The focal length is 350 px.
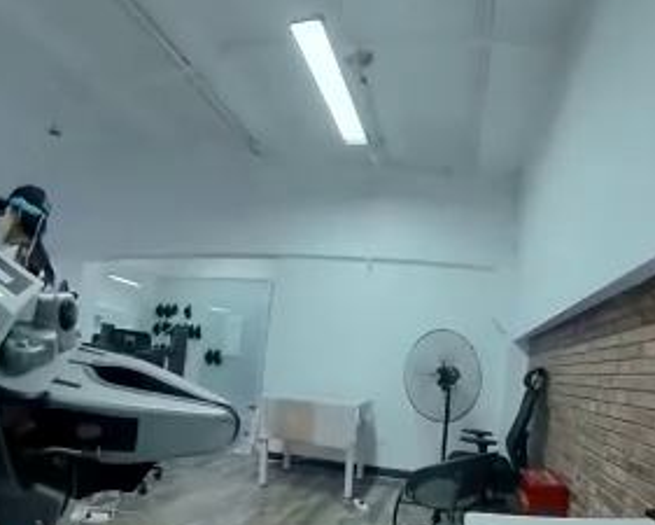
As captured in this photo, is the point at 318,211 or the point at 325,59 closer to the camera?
the point at 325,59

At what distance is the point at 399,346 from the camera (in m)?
3.257

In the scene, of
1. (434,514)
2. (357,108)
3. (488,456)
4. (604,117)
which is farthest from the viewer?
(357,108)

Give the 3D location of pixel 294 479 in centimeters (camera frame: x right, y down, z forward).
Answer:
(-39.6, 192.5, 289.4)

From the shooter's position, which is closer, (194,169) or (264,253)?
(264,253)

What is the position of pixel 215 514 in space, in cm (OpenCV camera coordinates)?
(-88.0, 164.2, 208.9)

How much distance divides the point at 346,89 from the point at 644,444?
280.9 cm

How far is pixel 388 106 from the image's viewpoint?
10.361 ft

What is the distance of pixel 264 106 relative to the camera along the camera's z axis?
353.8cm

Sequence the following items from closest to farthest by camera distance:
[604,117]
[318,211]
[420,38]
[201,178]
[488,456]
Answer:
[604,117] → [488,456] → [420,38] → [318,211] → [201,178]

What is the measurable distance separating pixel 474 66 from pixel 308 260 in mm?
2367

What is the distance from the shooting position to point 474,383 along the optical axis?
8.827 ft

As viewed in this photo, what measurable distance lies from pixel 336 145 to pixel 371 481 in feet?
11.328

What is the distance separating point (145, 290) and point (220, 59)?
3.015m

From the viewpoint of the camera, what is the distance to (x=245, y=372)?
388.7cm

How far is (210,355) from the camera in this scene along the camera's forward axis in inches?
162.38

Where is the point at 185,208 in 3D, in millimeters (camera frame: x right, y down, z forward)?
(-1723, -680, 4512)

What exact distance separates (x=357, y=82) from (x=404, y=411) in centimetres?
289.7

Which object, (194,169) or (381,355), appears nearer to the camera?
(381,355)

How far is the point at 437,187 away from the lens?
3.672 m

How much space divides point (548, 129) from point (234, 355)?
3.718m

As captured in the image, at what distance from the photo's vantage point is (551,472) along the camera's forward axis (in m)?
1.480

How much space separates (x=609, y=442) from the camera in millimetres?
964
